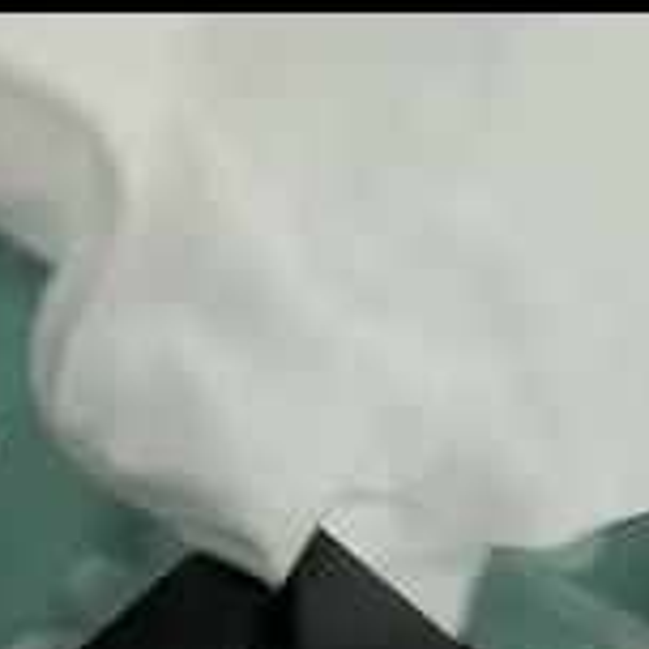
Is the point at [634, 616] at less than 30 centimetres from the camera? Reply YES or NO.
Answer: NO.
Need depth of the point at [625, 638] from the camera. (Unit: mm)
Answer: 534 millimetres.
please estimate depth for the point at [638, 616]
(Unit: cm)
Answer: 53.2 centimetres.
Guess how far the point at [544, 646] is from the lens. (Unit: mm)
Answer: 453 millimetres.
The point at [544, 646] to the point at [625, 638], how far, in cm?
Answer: 10.3 centimetres.
